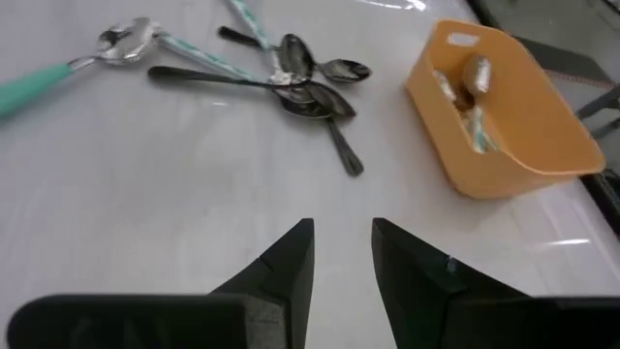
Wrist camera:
Operator: After a 90 millimeters push forward along its pointing axis, is the end effector still shy of the teal handle located at (20, 90)?
Robot: Yes
Operator: After a 100 millimeters push forward along its pointing axis, is the end effector still shy of the thin black spoon located at (345, 72)?
Robot: Yes
Operator: what sideways move puts the gripper in line with the teal handle located at (20, 90)? Roughly is fine. Use a full sentence.
Robot: The TCP must translate sideways to align with the teal handle located at (20, 90), by 210 millimeters to the left.
Operator: Relative to the gripper, how far over to the left or right is the thin black spoon located at (345, 72)? Roughly is fine. Use a full sentence.
Robot: Lining my fingers up with the thin black spoon located at (345, 72) takes a sideways move of 26 millimeters to the right.
